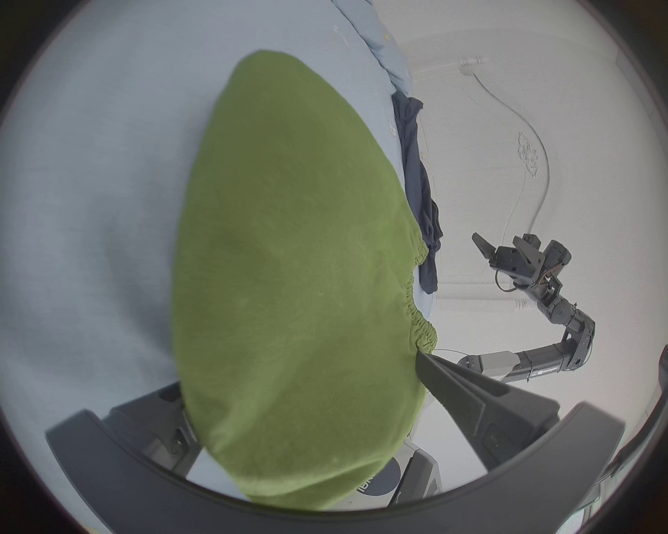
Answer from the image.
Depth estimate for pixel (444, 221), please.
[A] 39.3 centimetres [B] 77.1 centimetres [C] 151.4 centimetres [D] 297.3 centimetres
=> B
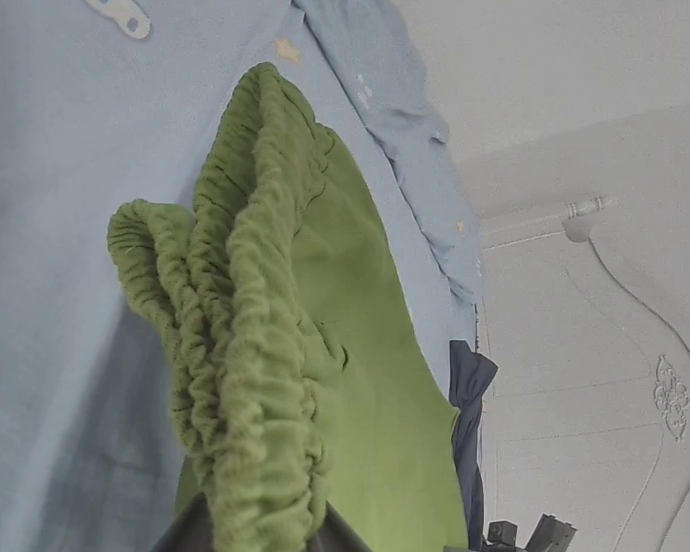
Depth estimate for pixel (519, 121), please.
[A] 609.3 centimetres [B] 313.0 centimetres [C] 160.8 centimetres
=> C
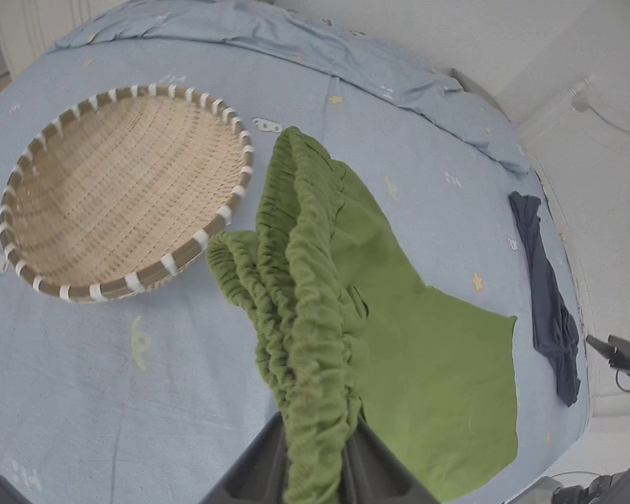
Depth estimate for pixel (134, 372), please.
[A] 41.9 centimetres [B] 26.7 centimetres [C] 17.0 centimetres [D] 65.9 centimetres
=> C
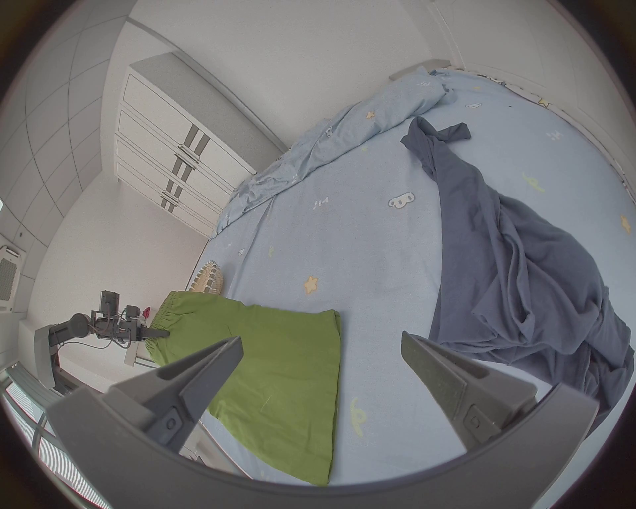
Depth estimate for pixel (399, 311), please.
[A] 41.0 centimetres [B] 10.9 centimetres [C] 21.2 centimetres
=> C
